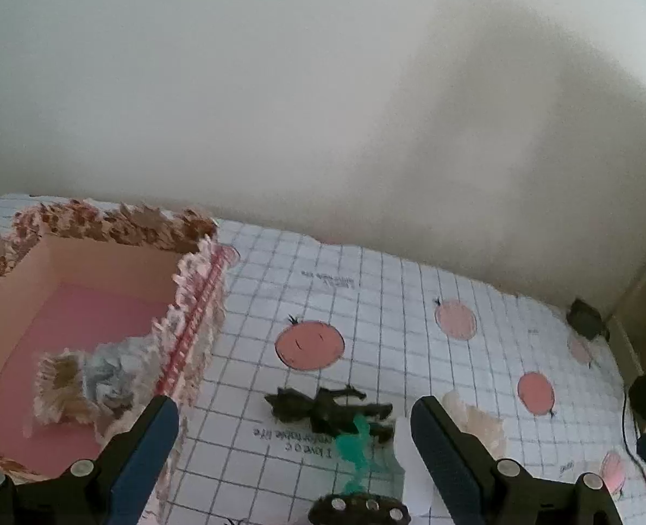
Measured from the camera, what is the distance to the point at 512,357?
374 mm

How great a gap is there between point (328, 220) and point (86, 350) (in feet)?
1.29

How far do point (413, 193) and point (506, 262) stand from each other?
21.4cm

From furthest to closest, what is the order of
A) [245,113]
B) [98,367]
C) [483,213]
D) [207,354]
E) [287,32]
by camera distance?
[483,213] → [245,113] → [287,32] → [207,354] → [98,367]

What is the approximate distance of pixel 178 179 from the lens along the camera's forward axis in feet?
1.69

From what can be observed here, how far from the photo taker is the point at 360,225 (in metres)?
0.53

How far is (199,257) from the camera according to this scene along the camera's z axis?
0.23 m

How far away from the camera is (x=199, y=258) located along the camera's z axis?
0.23m

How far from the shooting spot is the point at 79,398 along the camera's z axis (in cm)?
20.0

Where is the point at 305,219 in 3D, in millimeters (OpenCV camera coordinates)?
(-28, -69, 538)

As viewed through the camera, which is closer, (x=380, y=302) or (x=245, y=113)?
(x=380, y=302)

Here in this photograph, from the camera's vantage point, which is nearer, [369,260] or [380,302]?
[380,302]

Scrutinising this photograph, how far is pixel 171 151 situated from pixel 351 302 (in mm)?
377

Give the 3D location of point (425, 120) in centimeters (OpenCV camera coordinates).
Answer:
(14.5, -20.3, 42.6)

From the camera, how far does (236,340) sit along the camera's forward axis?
317 millimetres

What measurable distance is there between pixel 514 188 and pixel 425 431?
485 mm

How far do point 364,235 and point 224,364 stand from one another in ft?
1.08

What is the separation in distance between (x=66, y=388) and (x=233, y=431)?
0.492 feet

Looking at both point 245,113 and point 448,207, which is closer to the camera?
point 245,113

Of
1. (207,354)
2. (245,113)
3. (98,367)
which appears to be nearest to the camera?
(98,367)

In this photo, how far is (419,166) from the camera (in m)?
0.47

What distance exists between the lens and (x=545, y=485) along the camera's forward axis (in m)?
0.05

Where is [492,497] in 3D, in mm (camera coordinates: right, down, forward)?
(42, 52, 57)
